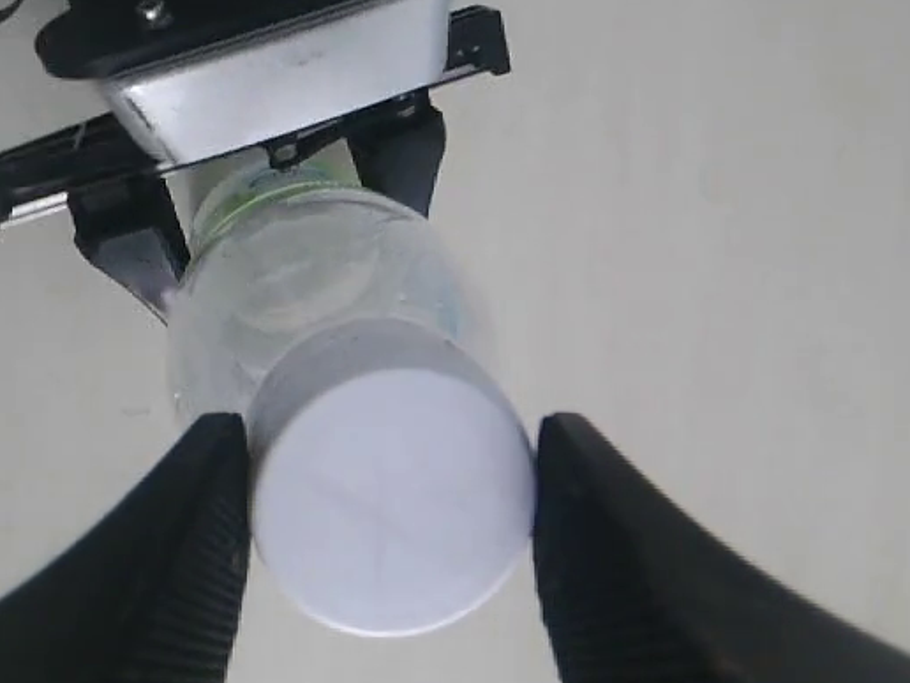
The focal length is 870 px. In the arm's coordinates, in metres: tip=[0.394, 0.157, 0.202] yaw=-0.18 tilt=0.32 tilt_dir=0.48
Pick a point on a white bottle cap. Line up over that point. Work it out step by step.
White bottle cap: pixel (387, 486)
Spot straight below the gripper: (230, 229)
Offset right in the image ≈ -0.007 m (measured parallel to the ground, though from here the point appears right of the landing spot)
Offset up in the image ≈ 0.009 m (measured parallel to the ground, though from here the point appears below the landing spot)
Image right, in the arm's axes = (cos(yaw), sin(yaw)) = (cos(-0.18), sin(-0.18)) = (0.984, -0.179)
Image up, in the arm's axes = (-sin(yaw), cos(yaw)) = (0.179, 0.984)
Move = offset right · image right + offset up · image up = -0.007 · (0.984, -0.179) + 0.009 · (0.179, 0.984) = (-0.005, 0.010) m
New position = tip + move = (0.394, 0.157) + (-0.005, 0.010) = (0.389, 0.167) m
Length of the move = √((-0.005)² + 0.010²) = 0.011 m
Lined up before the move (within 0.02 m)? 0.011 < 0.02, so yes
